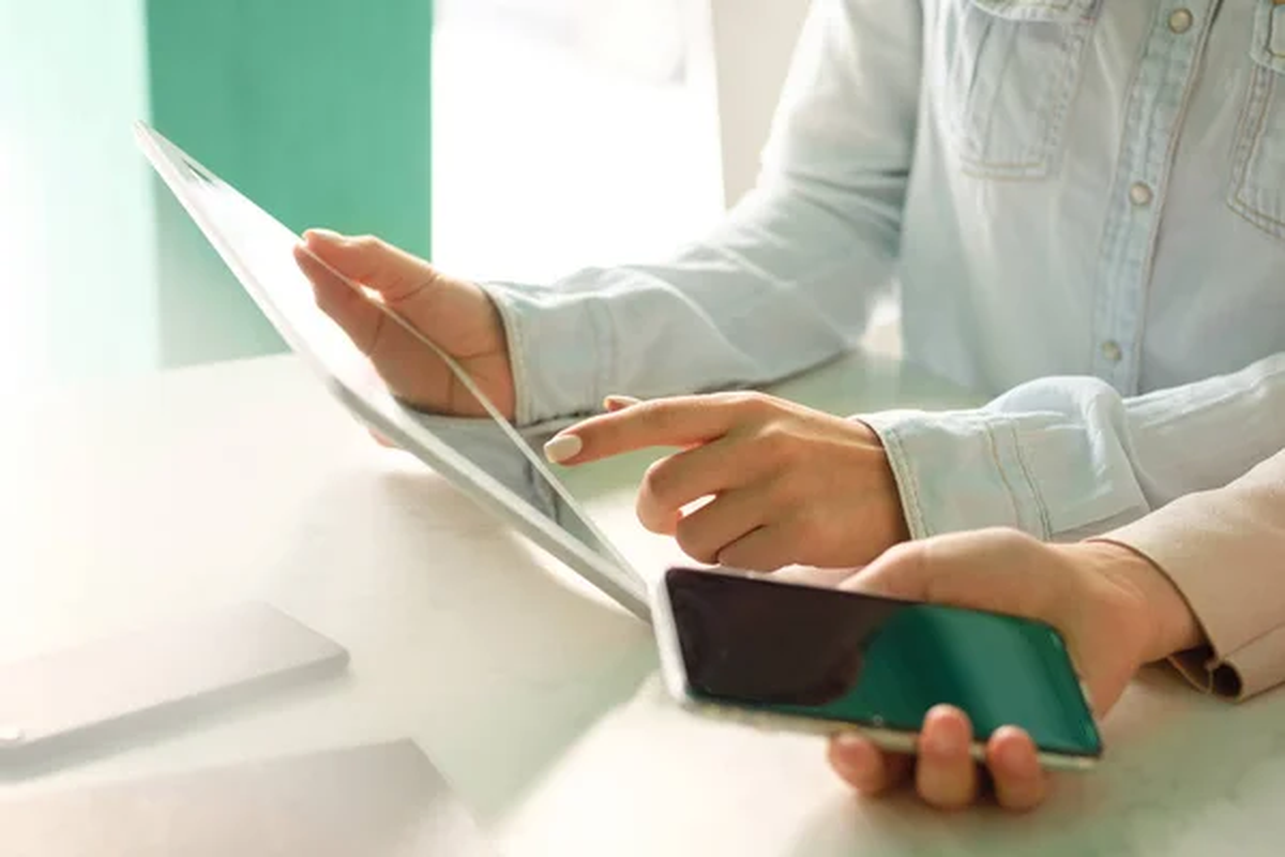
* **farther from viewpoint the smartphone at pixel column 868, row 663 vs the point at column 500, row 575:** point at column 500, row 575
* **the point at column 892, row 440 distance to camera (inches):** 36
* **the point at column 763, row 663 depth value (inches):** 28
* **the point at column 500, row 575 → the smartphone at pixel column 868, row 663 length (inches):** 8
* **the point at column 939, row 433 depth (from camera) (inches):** 36
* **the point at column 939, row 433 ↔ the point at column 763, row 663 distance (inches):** 9
